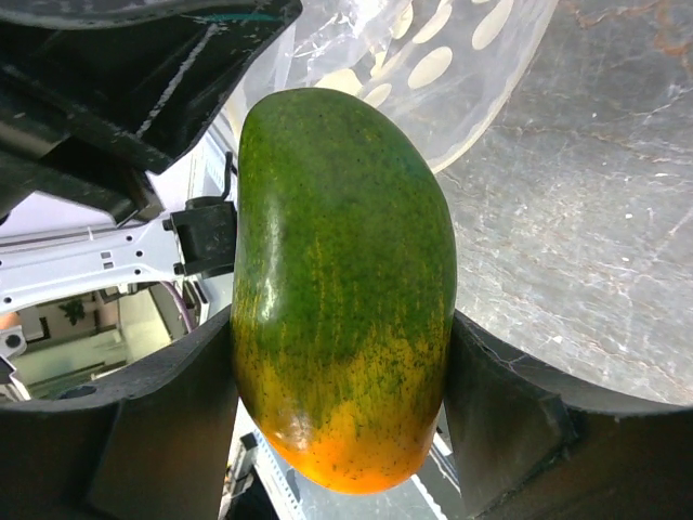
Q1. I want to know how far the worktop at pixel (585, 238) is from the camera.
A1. 10.5in

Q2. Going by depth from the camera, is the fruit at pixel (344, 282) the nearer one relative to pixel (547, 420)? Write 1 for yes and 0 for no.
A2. 0

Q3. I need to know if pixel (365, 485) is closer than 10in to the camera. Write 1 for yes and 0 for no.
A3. 1

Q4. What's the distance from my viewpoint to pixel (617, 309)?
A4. 10.2in

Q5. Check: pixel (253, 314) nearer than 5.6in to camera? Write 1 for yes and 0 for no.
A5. 1

